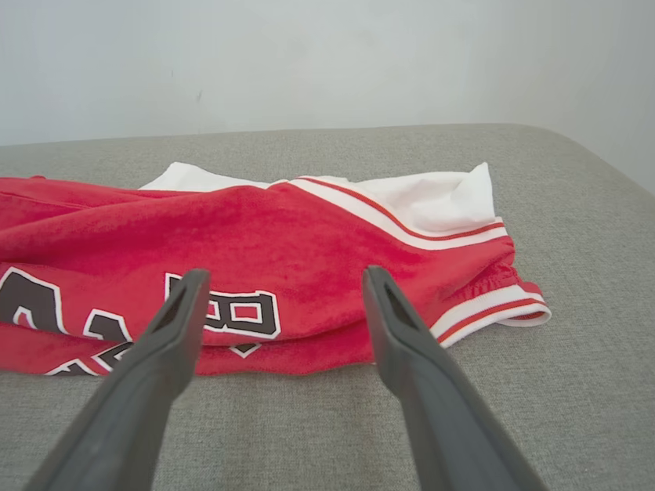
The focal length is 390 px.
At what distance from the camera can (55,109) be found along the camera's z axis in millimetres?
590

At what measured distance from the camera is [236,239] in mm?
222

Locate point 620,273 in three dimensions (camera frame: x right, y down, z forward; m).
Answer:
(0.195, 0.019, 0.265)

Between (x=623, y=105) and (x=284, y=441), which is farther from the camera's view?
(x=623, y=105)

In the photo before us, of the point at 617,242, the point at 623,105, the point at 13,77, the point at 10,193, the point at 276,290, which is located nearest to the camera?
the point at 276,290

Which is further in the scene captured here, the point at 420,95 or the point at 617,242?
the point at 420,95

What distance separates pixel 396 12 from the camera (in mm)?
560

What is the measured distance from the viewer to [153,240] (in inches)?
8.53

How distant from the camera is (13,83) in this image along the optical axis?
563 mm

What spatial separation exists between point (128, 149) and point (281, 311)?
0.316 metres

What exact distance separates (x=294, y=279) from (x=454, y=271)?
8.4 cm

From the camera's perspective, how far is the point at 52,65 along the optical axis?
55.5 cm

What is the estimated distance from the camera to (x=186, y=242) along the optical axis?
0.722 ft

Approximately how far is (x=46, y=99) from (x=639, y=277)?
2.517ft

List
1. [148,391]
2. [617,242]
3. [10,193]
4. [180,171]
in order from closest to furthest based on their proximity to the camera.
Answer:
[148,391]
[10,193]
[617,242]
[180,171]

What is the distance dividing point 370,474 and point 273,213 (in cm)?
14.4

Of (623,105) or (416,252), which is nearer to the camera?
(416,252)

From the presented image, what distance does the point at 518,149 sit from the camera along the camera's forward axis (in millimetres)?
427

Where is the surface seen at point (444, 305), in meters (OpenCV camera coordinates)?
(0.061, 0.031, 0.203)

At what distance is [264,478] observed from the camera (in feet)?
0.526

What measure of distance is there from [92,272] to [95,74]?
505mm

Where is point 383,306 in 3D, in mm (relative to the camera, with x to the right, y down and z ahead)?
(14, 15, 97)

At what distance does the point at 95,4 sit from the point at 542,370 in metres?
0.670
